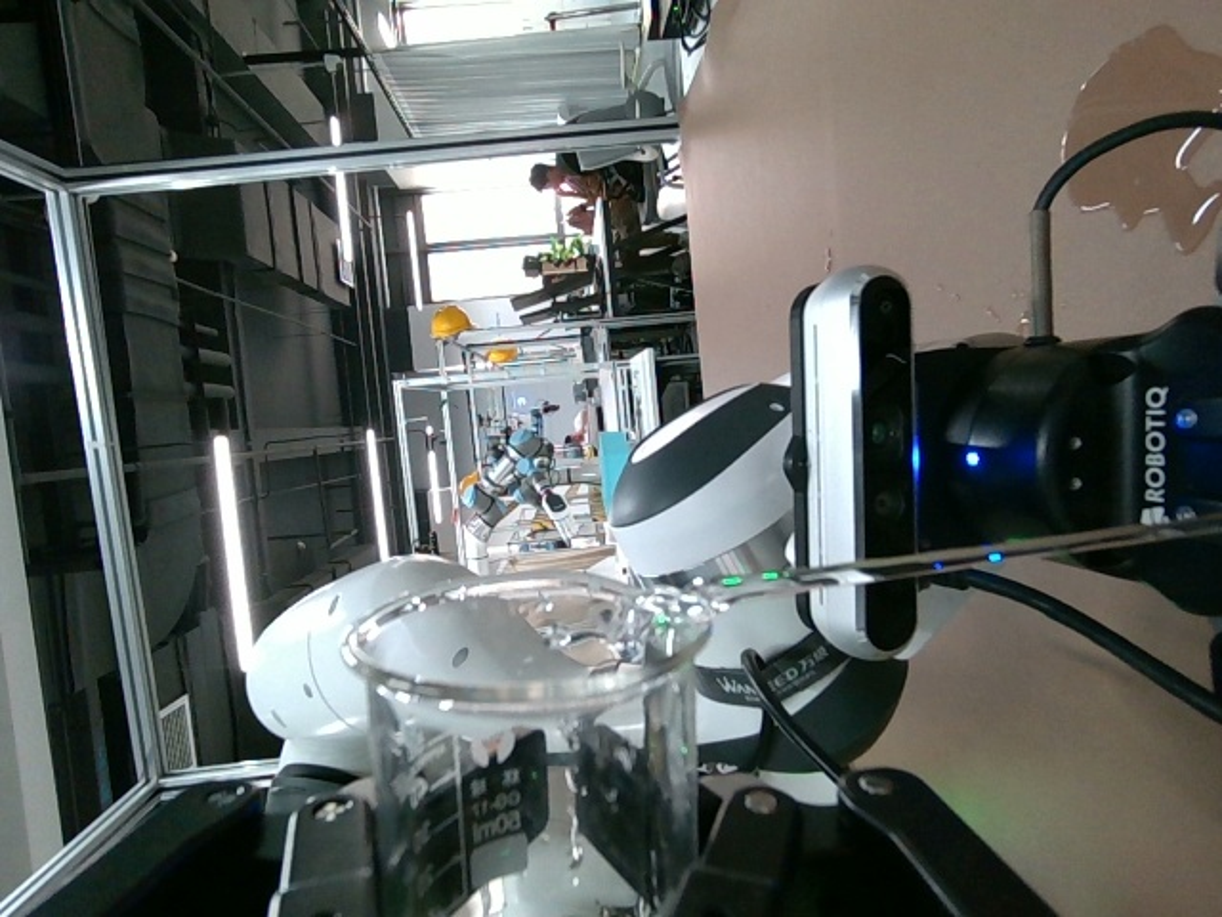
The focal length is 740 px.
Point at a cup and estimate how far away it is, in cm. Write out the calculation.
Position in the image: (531, 698)
Edge pixels: (371, 745), (695, 745)
Apparent size = 695 − 371 = 324 px
Physical size ≈ 4.7 cm
Depth = focal length × physical size / apparent size = 740 × 4.7 / 324 = 10.7 cm
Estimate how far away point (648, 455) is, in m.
0.274
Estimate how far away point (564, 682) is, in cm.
10.0
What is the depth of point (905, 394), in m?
0.180
